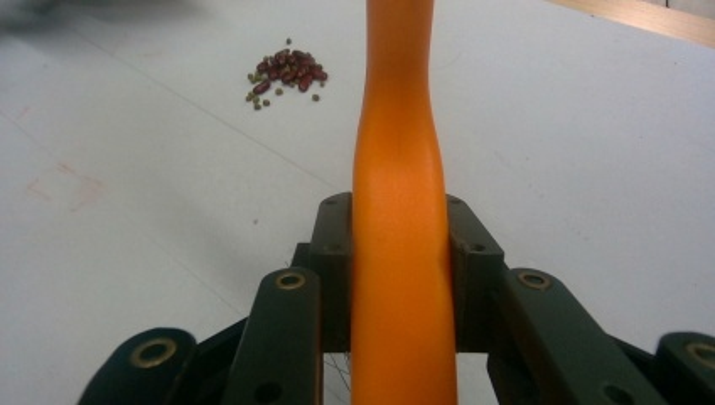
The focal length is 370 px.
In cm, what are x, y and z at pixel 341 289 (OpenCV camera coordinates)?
(-0.3, 1.9, 7.8)

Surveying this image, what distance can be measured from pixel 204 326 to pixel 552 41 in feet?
1.157

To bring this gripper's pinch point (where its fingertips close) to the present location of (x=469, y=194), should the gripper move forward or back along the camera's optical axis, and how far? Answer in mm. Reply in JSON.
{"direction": "forward", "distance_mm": 121}

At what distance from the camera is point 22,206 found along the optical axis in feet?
0.748

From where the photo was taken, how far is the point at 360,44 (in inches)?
12.64

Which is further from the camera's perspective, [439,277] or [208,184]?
[208,184]

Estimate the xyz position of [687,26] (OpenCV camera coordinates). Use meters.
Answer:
(0.325, -0.173, 0.360)

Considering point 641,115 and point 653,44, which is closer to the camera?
point 641,115

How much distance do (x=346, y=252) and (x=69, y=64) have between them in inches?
13.93

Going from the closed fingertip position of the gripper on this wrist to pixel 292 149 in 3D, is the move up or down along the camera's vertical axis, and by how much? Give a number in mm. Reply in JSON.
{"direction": "up", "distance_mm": 43}

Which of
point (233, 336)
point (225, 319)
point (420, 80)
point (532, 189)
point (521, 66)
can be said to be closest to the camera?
point (233, 336)

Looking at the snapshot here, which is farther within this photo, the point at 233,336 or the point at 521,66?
the point at 521,66

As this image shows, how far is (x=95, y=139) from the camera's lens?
0.259m

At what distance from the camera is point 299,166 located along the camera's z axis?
9.69 inches

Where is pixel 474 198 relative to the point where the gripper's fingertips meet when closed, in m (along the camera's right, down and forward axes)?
(0.066, -0.009, 0.119)

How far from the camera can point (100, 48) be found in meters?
0.321

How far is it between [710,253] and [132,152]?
0.367 m

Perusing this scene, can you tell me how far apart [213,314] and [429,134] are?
0.150 m

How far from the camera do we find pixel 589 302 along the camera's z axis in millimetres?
194

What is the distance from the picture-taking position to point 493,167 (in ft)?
0.805

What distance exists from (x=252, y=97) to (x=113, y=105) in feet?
0.346

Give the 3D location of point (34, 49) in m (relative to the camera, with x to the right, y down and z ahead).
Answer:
(-0.280, -0.132, 0.317)

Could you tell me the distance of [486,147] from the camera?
0.255 meters

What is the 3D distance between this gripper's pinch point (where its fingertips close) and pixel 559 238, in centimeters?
15.2

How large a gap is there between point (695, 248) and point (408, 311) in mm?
230

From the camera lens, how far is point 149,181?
23.9cm

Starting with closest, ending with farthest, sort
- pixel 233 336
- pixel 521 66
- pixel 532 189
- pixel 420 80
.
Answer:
pixel 233 336 → pixel 420 80 → pixel 532 189 → pixel 521 66
